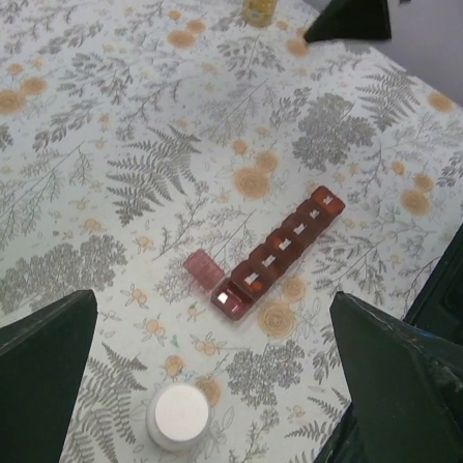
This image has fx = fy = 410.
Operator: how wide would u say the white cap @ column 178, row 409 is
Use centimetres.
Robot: Probably around 4.6 centimetres.
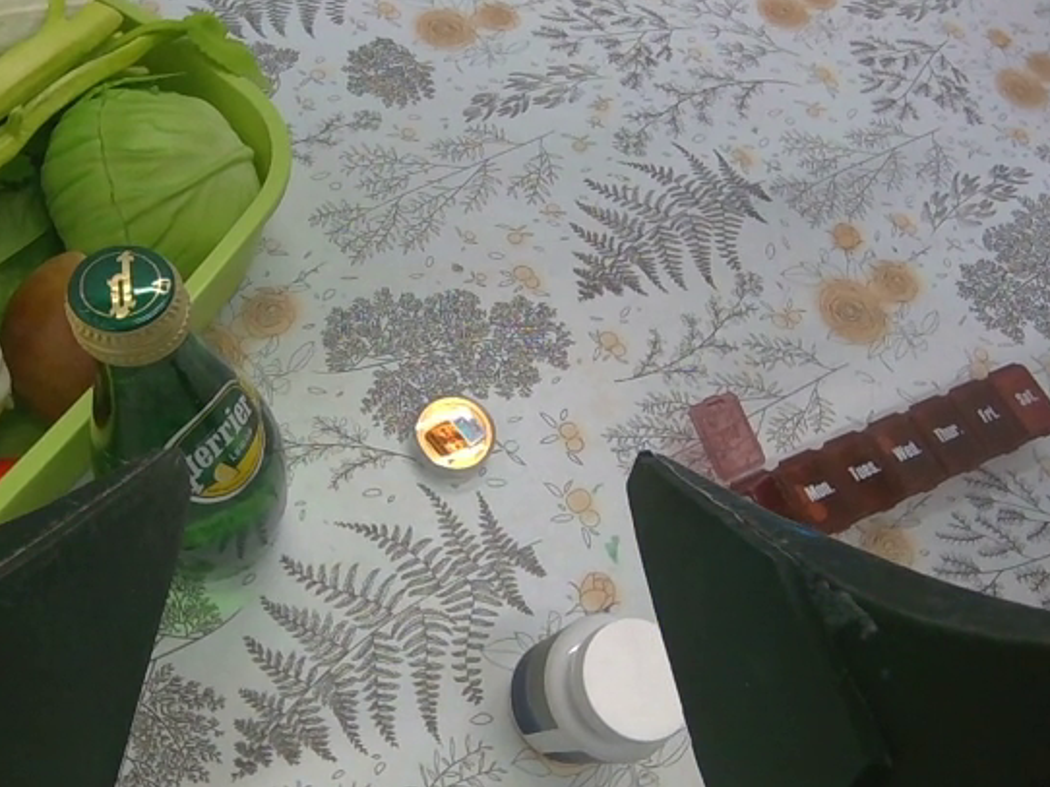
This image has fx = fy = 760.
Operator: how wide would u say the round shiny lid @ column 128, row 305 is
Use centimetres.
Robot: Probably around 2.8 centimetres.
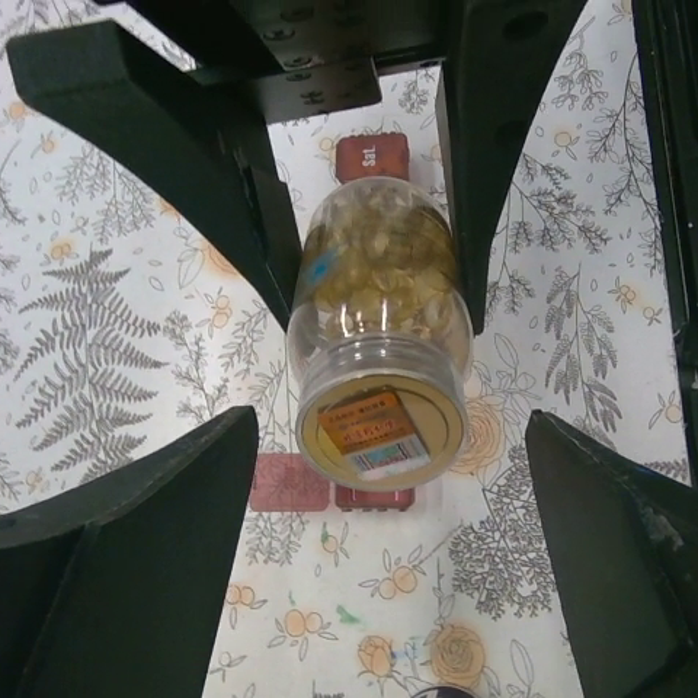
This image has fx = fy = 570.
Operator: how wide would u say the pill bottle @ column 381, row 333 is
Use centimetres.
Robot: Probably around 4.8 centimetres.
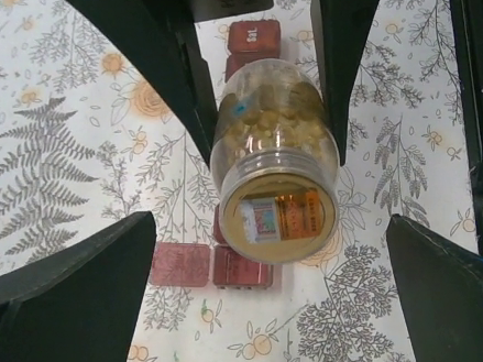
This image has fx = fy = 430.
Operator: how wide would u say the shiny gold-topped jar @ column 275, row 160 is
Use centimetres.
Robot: Probably around 4.9 centimetres.
